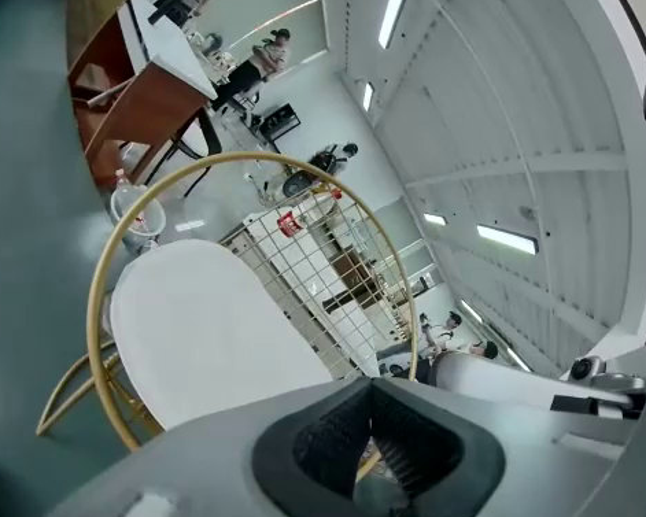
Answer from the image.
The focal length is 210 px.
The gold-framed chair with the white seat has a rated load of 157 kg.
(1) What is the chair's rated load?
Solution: The chair's rated load is 157 kg.
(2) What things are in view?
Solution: In view are a chair with a gold frame and white seat, a wooden desk, a white bin, a bottle, several people, ceiling lights and part of the gripper.
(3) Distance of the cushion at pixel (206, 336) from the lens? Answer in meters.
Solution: 0.26 metres
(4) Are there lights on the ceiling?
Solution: Yes, there are several lit lights on the ceiling.
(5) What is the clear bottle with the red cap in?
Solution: The bottle is in a white bin on the floor.
